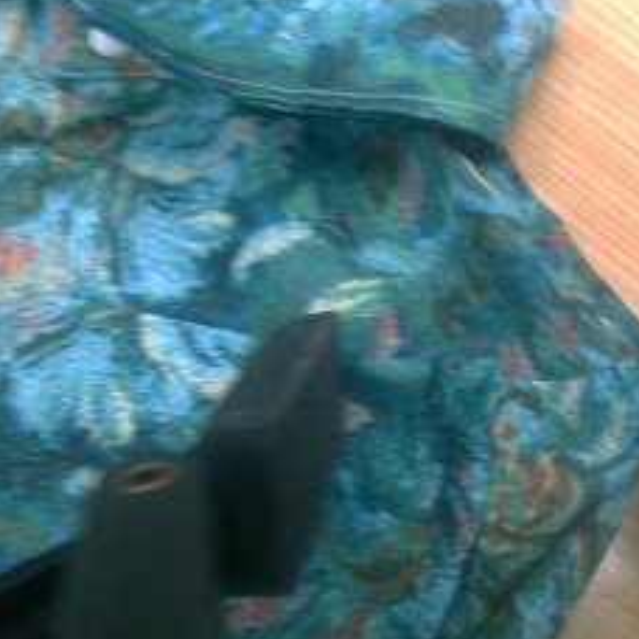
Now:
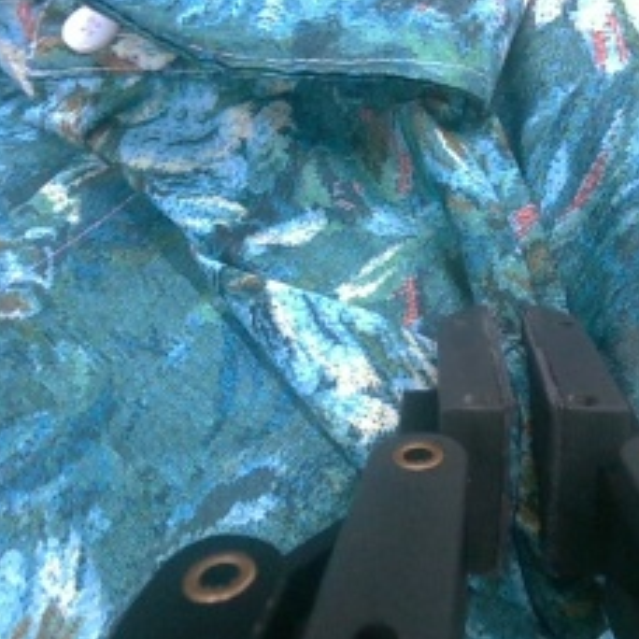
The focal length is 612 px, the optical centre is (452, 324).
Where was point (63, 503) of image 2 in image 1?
out of view
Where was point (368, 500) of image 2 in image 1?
on the gripper
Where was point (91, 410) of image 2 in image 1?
out of view
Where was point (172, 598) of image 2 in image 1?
on the gripper
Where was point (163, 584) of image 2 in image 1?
on the gripper
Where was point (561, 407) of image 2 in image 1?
on the gripper
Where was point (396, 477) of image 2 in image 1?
on the gripper
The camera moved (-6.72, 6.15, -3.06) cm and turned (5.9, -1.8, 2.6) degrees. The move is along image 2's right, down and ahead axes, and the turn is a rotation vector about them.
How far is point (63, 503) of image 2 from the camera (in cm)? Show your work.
In image 1: out of view, so can't triangulate
Depth by eye ≈ 11.1 cm
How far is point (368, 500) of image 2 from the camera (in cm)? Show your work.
In image 1: it moves with the camera, so can't triangulate
Depth by eye ≈ 6.2 cm
